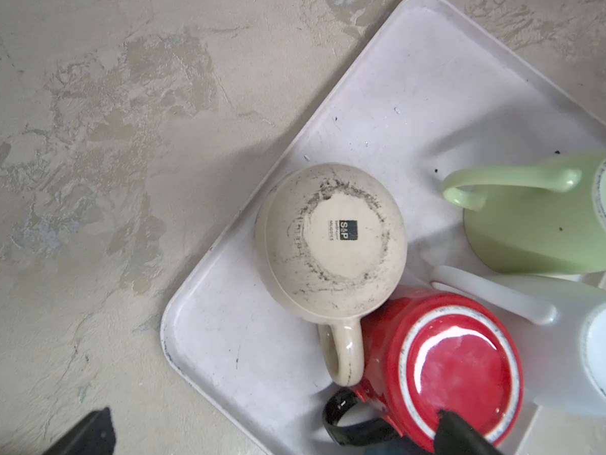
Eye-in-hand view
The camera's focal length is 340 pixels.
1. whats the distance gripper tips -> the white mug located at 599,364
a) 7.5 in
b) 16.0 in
a
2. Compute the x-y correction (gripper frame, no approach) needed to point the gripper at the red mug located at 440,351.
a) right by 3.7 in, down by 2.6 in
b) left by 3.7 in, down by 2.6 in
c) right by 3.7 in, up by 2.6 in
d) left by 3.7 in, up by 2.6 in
a
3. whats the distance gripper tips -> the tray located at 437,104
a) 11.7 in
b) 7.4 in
a
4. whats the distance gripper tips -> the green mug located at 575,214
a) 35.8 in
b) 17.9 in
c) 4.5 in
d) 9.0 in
d
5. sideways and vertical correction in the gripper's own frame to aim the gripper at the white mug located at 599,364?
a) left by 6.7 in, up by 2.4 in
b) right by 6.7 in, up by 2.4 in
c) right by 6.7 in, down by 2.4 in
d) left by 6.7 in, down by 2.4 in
c
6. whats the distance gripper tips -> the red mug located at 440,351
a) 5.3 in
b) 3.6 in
a
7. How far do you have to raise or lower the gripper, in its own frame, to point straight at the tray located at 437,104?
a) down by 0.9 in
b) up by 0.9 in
b
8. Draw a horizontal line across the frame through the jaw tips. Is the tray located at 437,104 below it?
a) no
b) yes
a
